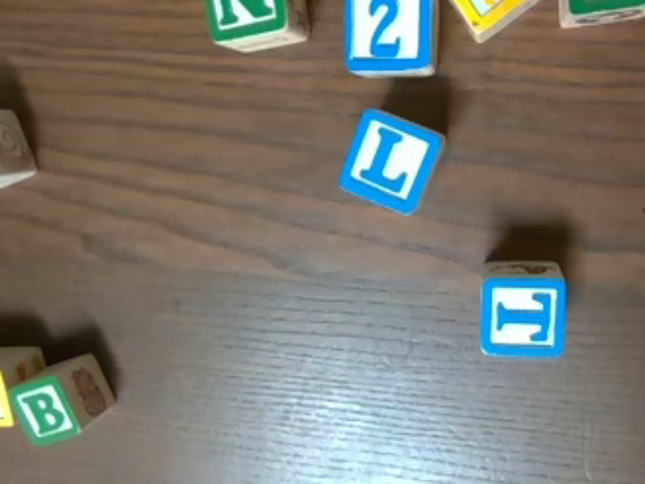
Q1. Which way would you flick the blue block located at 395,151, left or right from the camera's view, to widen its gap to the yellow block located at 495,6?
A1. left

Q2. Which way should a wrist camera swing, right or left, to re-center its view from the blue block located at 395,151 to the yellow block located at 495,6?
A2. right

